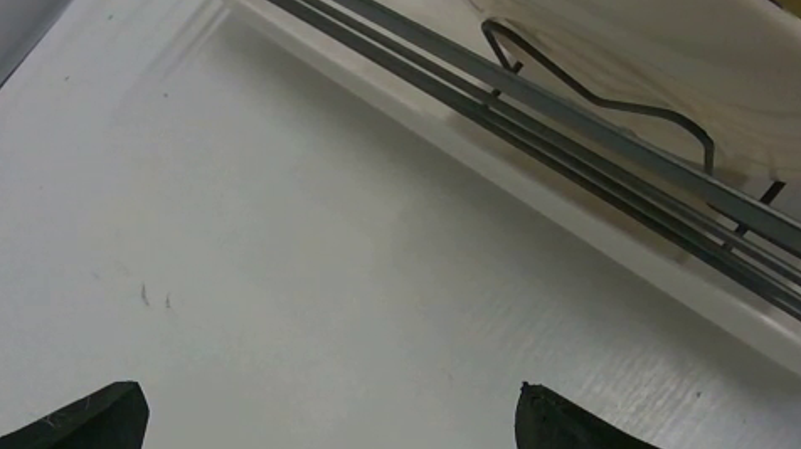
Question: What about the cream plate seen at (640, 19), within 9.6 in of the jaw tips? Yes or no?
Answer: Yes.

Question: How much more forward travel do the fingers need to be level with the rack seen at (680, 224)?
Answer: Around 9.3 cm.

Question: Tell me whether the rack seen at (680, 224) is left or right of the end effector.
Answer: Right.

